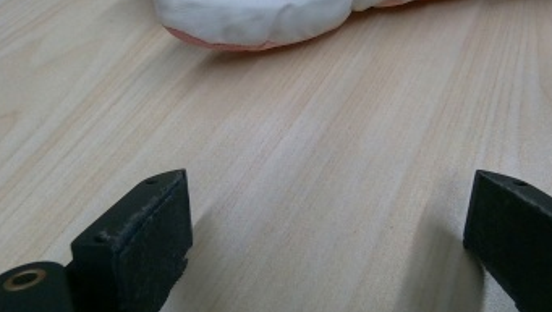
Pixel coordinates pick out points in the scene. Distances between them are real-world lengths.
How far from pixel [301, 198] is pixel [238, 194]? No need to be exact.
I get 20 millimeters.

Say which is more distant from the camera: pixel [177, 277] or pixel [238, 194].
Pixel [238, 194], it's more distant.

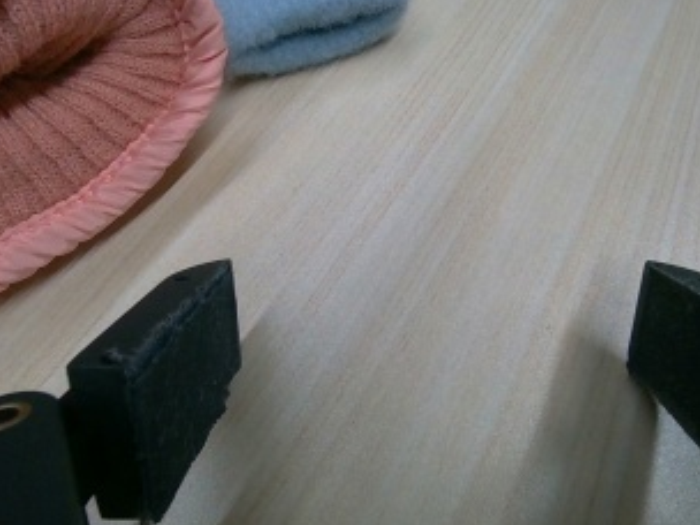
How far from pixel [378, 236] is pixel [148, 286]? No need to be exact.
I get 53 millimeters.

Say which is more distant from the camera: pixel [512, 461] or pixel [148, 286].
Pixel [148, 286], it's more distant.

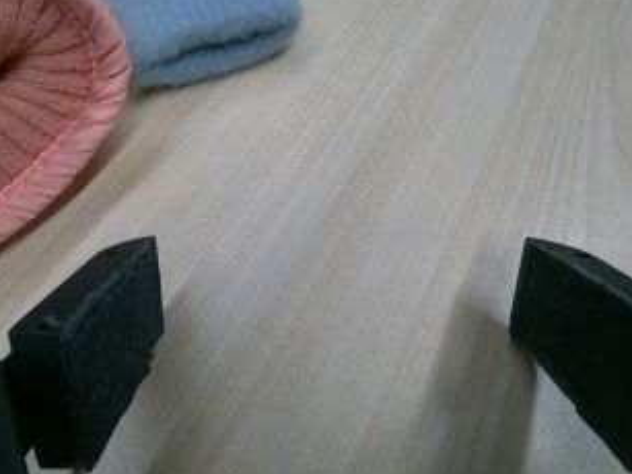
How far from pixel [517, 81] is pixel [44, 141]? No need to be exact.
I get 139 millimeters.

